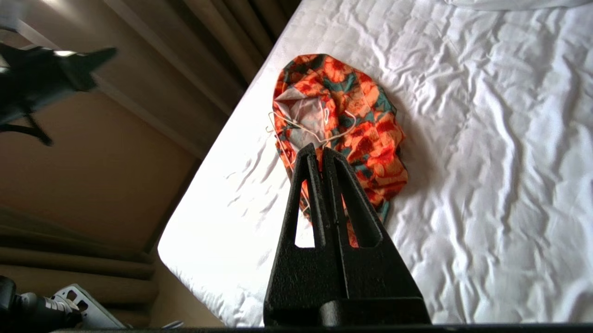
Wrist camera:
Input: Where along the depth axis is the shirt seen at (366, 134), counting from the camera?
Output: Maybe 70.0 cm.
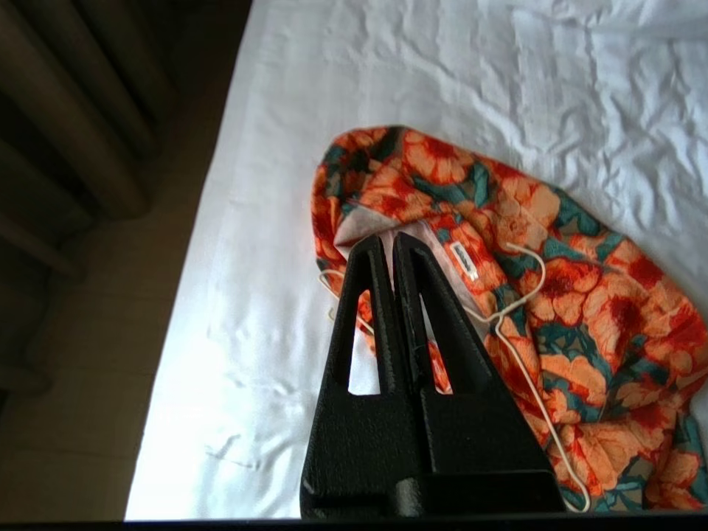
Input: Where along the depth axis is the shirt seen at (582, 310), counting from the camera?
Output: Maybe 57.3 cm.
